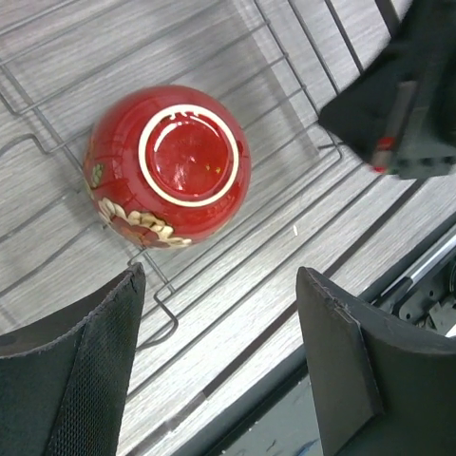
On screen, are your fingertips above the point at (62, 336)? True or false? True.
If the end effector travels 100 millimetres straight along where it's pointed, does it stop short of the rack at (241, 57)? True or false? True.
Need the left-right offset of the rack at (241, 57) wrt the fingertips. 13 millimetres to the right.
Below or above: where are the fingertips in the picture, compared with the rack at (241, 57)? Below.
